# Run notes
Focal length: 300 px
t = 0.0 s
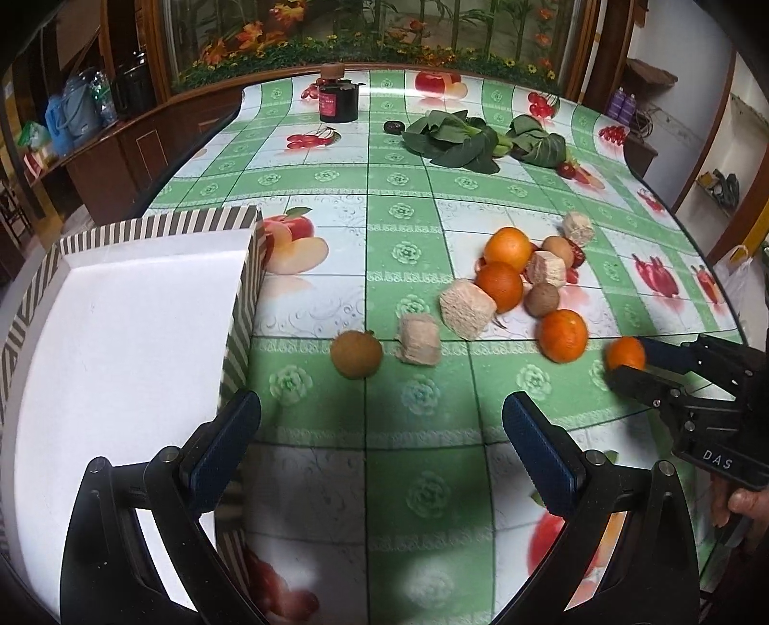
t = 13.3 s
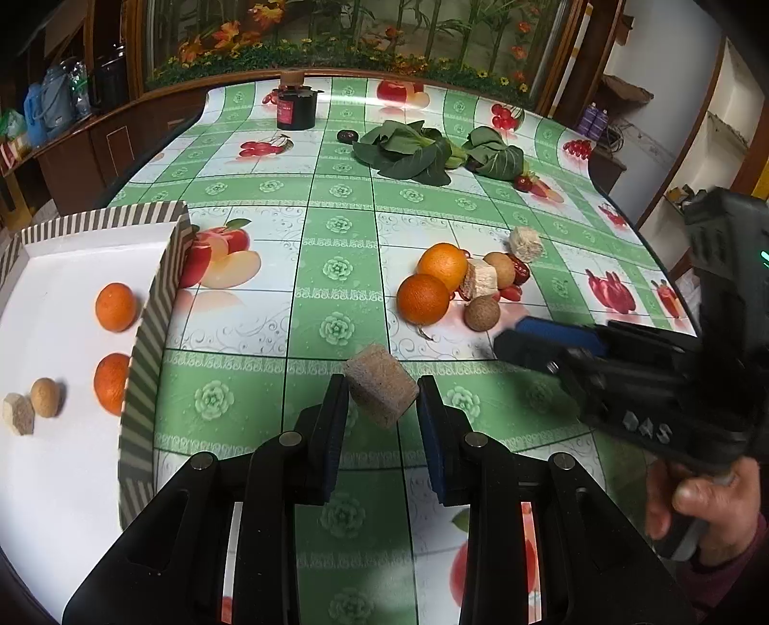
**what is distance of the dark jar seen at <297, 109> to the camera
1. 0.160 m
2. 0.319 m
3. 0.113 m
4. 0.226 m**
2

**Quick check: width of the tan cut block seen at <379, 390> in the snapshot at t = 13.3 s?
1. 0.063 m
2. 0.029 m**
2

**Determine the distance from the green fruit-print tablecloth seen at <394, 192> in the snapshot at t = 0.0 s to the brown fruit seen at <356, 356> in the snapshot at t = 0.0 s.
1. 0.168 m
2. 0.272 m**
1

